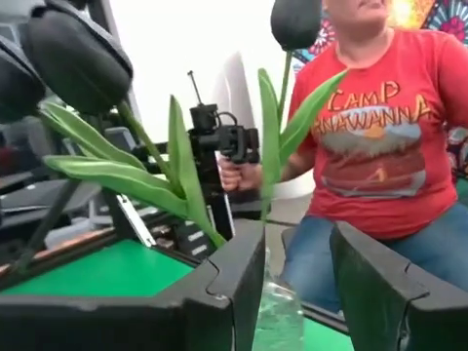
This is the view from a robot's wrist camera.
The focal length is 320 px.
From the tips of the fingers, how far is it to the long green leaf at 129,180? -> Around 106 mm.
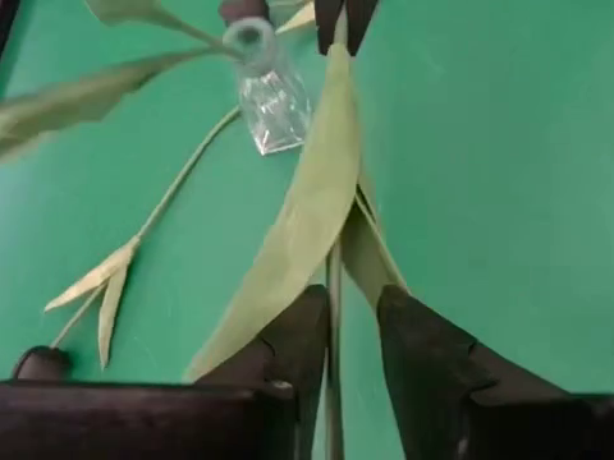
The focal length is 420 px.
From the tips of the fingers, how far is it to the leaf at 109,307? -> Around 302 mm.
